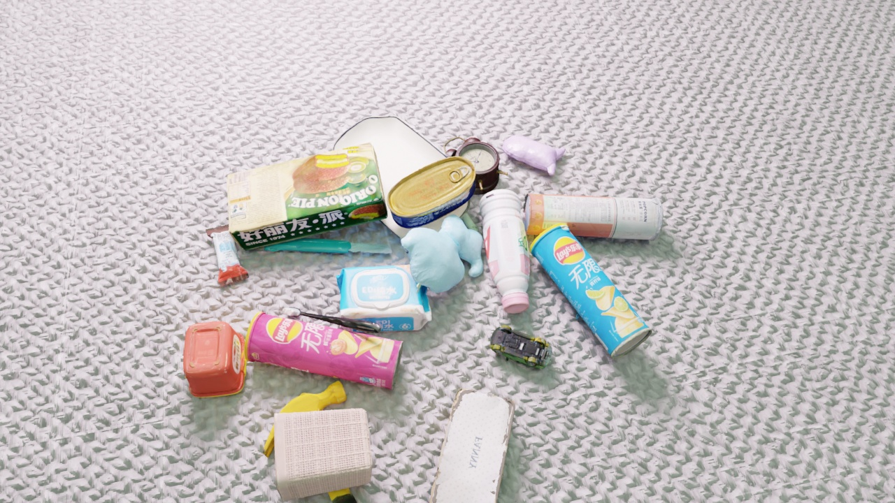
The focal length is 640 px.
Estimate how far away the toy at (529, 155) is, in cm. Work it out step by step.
Opposite edges: (503, 141), (555, 165)
Physical size across the line of sight ≈ 10.1 cm
Size in the image = √((555 − 503)² + (165 − 141)²) = 57 px
Distance from the camera = focal length × physical size / size in the image = 640 × 10.1 / 57 = 113.4 cm
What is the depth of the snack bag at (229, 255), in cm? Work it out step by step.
Opposite edges: (220, 226), (234, 282)
Physical size across the line of sight ≈ 9.1 cm
Size in the image = √((234 − 220)² + (282 − 226)²) = 58 px
Distance from the camera = focal length × physical size / size in the image = 640 × 9.1 / 58 = 100.4 cm
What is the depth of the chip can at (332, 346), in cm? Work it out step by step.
Opposite edges: (246, 334), (397, 365)
Physical size across the line of sight ≈ 21.6 cm
Size in the image = √((397 − 246)² + (365 − 334)²) = 154 px
Distance from the camera = focal length × physical size / size in the image = 640 × 21.6 / 154 = 89.8 cm
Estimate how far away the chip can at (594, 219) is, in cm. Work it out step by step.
Opposite edges: (524, 214), (662, 219)
Physical size across the line of sight ≈ 22.4 cm
Size in the image = √((662 − 524)² + (219 − 214)²) = 138 px
Distance from the camera = focal length × physical size / size in the image = 640 × 22.4 / 138 = 103.9 cm
